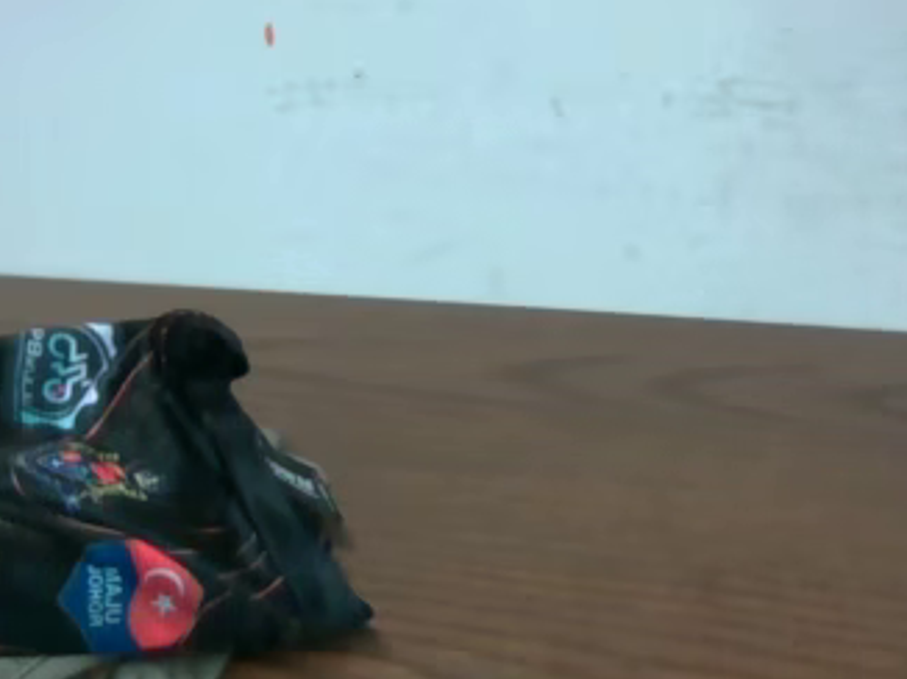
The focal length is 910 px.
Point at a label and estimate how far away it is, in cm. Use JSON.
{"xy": [132, 594], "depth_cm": 26.5}
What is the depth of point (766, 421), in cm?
49.8
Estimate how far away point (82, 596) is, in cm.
25.7
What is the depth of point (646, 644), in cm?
34.9
